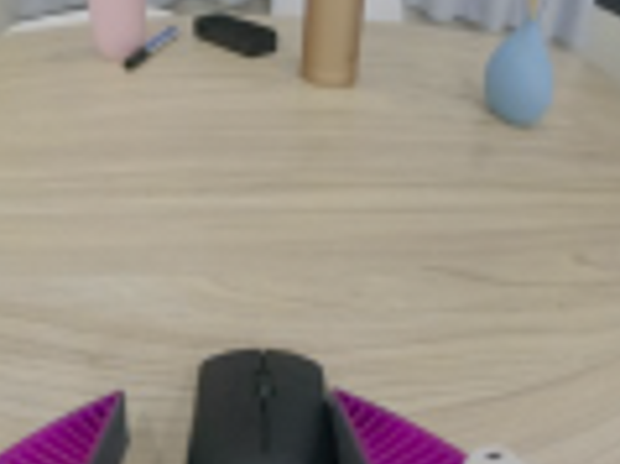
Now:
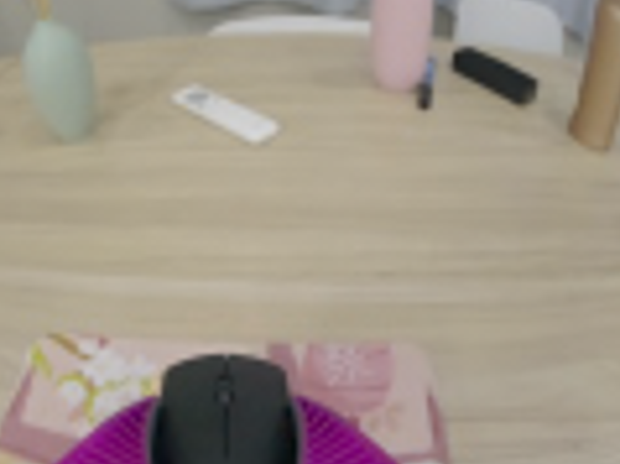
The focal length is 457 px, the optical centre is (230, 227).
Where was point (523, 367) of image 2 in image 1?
[66, 270]
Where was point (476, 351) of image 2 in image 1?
[24, 253]
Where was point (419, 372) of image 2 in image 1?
out of view
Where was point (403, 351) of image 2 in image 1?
out of view
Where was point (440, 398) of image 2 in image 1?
out of view
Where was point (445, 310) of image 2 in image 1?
[17, 220]
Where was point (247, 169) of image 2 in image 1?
out of view
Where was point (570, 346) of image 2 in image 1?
[142, 255]
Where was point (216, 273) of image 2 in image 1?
out of view
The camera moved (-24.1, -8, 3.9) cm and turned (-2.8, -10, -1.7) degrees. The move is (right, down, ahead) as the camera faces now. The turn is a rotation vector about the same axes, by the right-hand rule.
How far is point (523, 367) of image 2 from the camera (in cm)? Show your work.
In image 1: (66, 270)
Lens distortion: too large to triangulate
Estimated depth: about 23.8 cm
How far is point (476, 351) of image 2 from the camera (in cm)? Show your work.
In image 1: (24, 253)
Lens distortion: too large to triangulate
Estimated depth: about 25.3 cm
